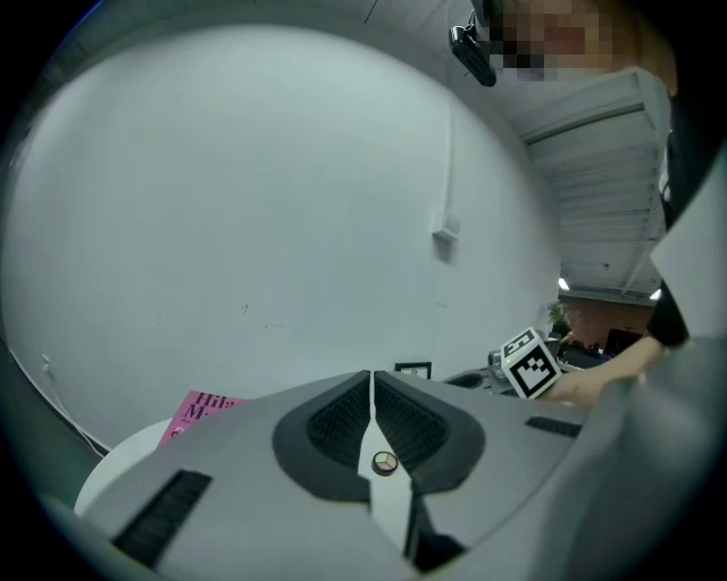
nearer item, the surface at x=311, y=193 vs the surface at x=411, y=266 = the surface at x=311, y=193
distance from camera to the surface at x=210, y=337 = 0.331 m
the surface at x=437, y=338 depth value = 0.578 m
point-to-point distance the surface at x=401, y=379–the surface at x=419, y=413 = 0.033 m
